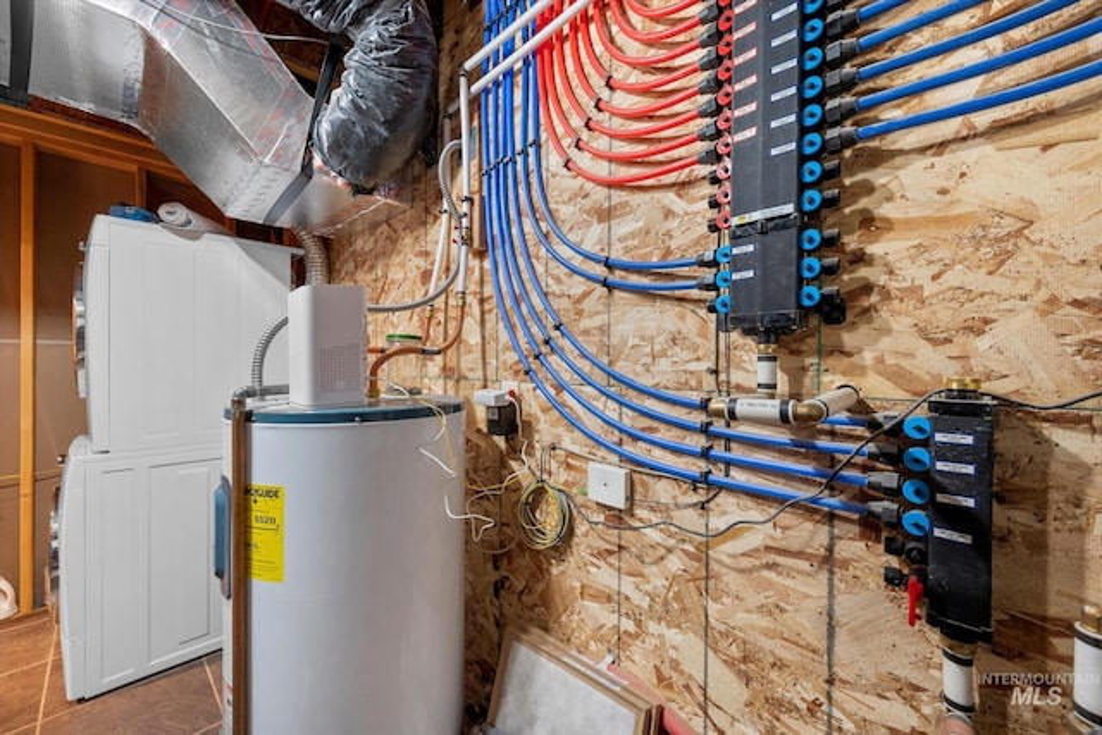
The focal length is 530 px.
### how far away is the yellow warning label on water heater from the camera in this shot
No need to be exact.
About 114cm

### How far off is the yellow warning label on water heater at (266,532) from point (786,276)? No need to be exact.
About 116cm

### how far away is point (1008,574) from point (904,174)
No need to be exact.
About 67cm

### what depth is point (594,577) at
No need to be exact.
About 136cm

